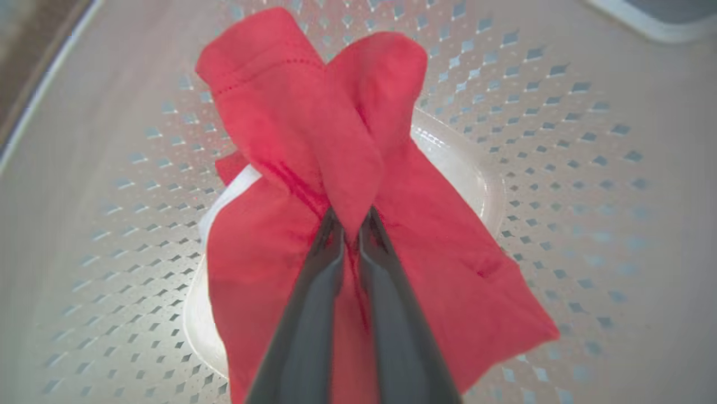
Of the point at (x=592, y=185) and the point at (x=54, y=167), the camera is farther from the point at (x=592, y=185).
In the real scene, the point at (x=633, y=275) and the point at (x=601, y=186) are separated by 1.6 in, point to point.
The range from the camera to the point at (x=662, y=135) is 3.7 in.
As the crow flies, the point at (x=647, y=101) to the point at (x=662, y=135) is 0.5 in.
